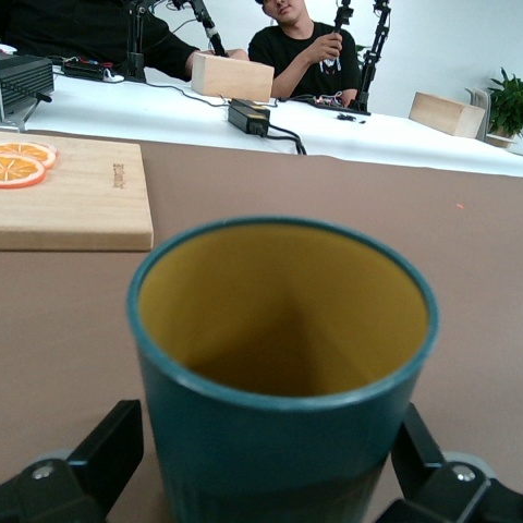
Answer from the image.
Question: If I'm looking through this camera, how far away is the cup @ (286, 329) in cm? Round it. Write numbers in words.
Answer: Fifteen centimetres.

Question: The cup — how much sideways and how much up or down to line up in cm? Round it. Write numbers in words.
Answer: One centimetre to the right and four centimetres up.

